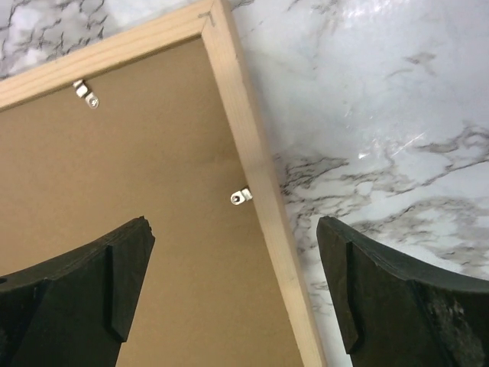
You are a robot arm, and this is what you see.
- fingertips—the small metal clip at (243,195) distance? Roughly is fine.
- 5 centimetres.
